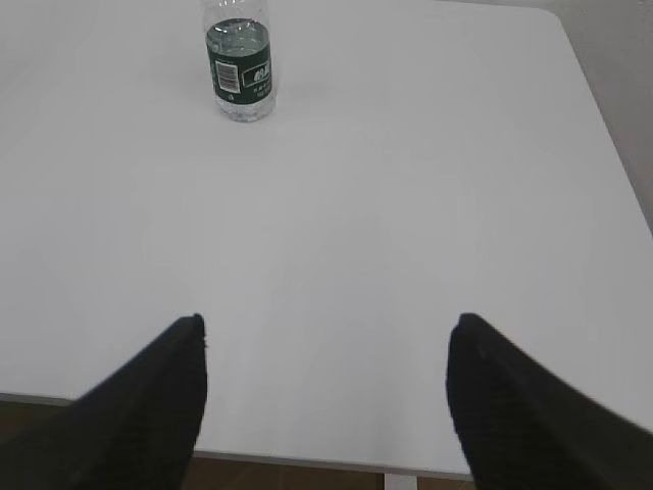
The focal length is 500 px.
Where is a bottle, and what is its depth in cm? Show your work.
Position in the image: (237, 35)
Edge pixels: (211, 62), (270, 56)
Apparent span = √((270 − 211)² + (62 − 56)²) = 59 px
Real span ≈ 5.4 cm
Distance = focal length × real span ÷ apparent span = 500 × 5.4 ÷ 59 = 45.8 cm
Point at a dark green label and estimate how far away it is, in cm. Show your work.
Position in the image: (241, 79)
Edge pixels: (212, 76), (270, 74)
Apparent span = √((270 − 212)² + (76 − 74)²) = 58 px
Real span ≈ 5.5 cm
Distance = focal length × real span ÷ apparent span = 500 × 5.5 ÷ 58 = 47.4 cm
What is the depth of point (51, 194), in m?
0.43
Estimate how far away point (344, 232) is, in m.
0.43
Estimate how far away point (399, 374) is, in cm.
35.1
